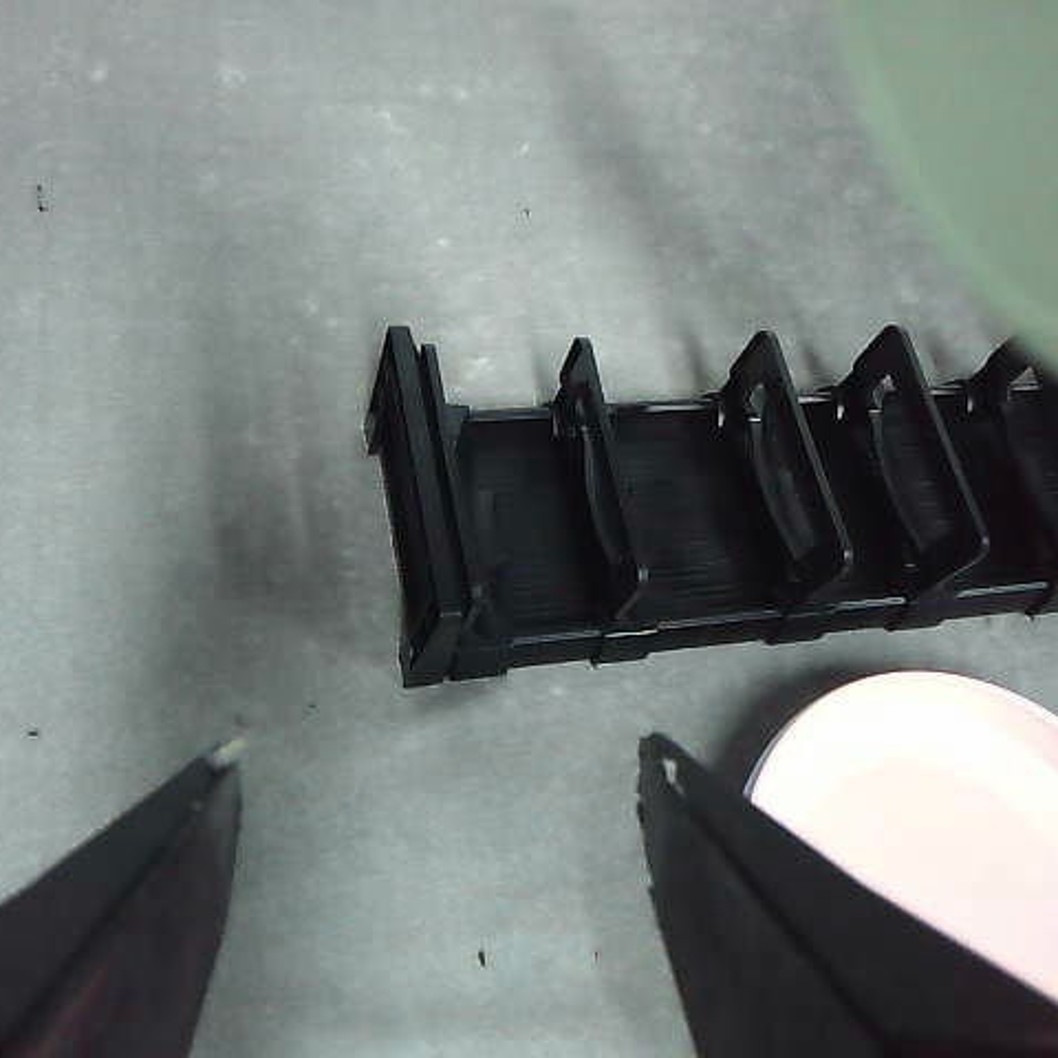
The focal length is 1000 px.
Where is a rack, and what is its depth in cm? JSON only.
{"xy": [580, 527], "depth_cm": 43.0}
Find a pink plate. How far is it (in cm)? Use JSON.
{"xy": [946, 792], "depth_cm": 42.1}
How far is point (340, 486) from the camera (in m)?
0.433
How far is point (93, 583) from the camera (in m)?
0.396
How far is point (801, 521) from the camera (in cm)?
41.3
